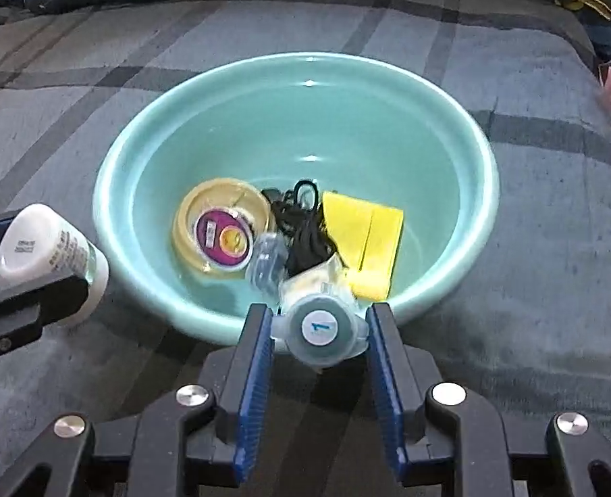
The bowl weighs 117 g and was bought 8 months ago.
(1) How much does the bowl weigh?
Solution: The bowl weighs 117 g.
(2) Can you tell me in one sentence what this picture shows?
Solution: A gripper holds a small lidded container over the near rim of a bowl holding a roll of tape, a black cable and other small items, with a bottle to the left.
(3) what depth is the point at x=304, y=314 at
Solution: ~0.117 m.
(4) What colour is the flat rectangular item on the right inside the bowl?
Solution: It is yellow.
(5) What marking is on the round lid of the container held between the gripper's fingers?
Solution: A number 1 on a round label
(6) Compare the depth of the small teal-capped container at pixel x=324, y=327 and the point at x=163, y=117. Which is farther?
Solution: The point at x=163, y=117.
